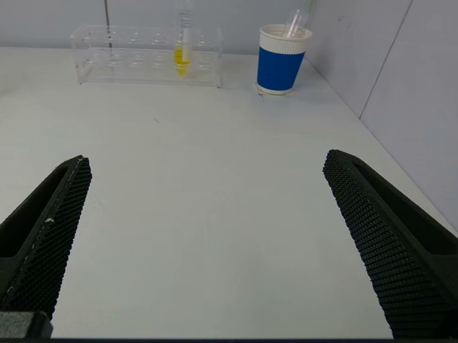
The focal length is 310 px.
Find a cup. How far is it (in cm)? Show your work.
Location: (282, 48)
Opposite edges: (281, 94), (287, 24)
Apparent size = sqrt((287 - 281)^2 + (94 - 24)^2) = 70 px
Actual size: about 11.0 cm
Depth = focal length * actual size / apparent size = 310 * 11.0 / 70 = 48.7 cm
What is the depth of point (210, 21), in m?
0.631
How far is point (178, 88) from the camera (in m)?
0.507
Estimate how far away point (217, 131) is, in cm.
40.9
